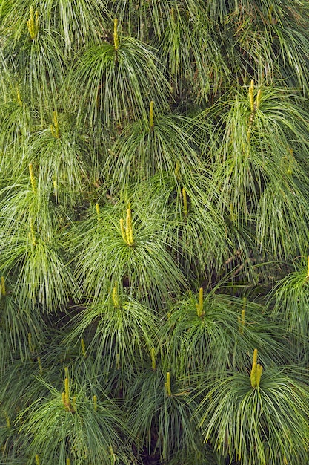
Q1. distance from camera to the yellow-green pine candle @ [128, 226]?
A. 0.66 metres B. 6.50 metres C. 1.42 metres D. 3.03 metres
A1. D

Q2. Length of the yellow-green pine candle @ [128, 226] (longest side)?
A. 0.10 metres B. 0.18 metres
A2. A

